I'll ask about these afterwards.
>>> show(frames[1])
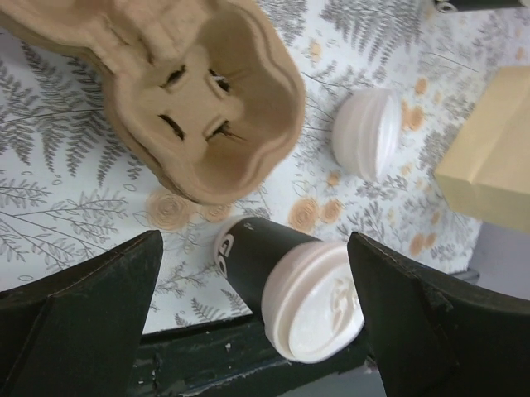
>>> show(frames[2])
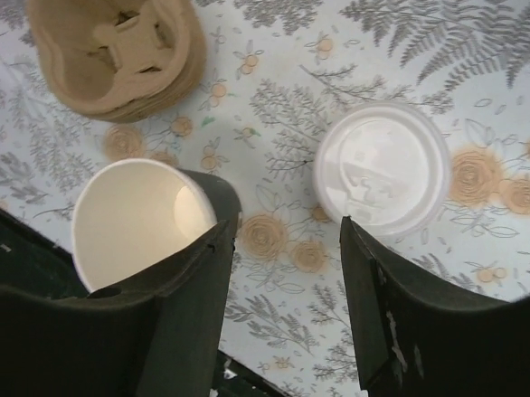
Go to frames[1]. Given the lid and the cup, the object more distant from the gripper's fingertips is the lid.
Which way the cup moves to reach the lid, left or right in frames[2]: right.
